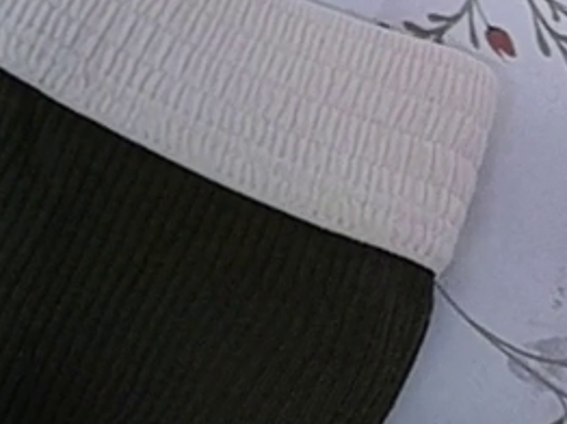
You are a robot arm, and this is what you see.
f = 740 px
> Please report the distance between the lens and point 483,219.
0.119 metres, roughly.
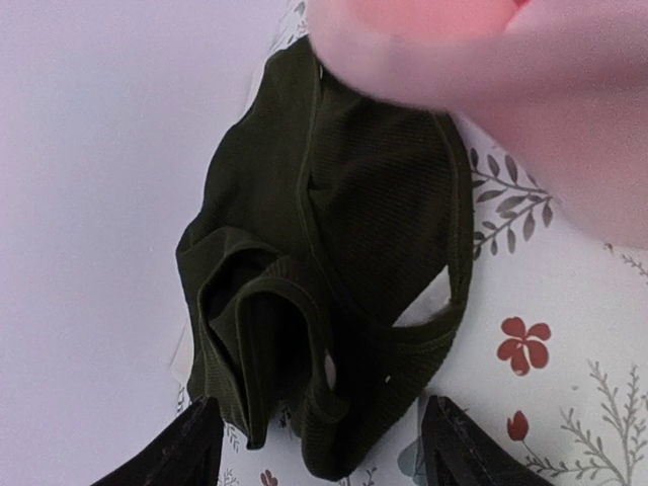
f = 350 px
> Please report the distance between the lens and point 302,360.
0.122 metres, roughly.
